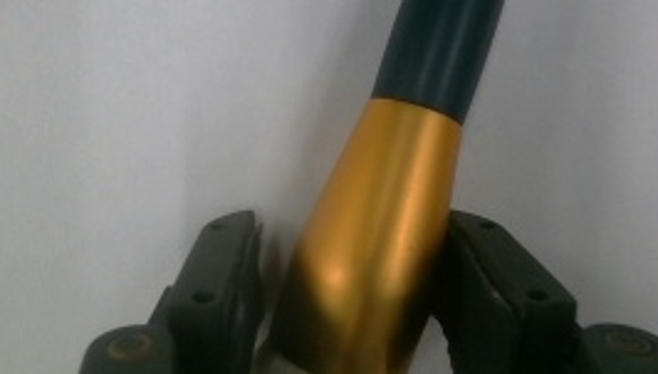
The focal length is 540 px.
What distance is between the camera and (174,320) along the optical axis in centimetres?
6.4

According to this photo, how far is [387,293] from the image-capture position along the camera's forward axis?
0.079m

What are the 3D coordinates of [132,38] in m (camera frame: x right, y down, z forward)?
(-0.038, -0.028, 0.103)

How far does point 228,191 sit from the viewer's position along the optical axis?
106mm

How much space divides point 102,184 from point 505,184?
8.0cm

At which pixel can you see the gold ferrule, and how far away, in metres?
(377, 246), 0.084 metres

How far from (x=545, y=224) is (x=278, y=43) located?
65 mm

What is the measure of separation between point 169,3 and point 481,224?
0.231 ft

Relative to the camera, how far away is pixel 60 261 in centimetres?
10.4

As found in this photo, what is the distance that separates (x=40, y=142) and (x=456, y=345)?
85 mm

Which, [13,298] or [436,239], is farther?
[13,298]

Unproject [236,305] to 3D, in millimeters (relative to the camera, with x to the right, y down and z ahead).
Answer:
(-12, 16, 71)

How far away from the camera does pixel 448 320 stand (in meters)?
0.086

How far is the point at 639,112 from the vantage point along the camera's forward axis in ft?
0.367

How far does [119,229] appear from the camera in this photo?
0.104 m

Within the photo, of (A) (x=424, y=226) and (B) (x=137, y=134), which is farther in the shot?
(B) (x=137, y=134)

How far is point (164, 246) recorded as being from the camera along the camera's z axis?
0.105 metres
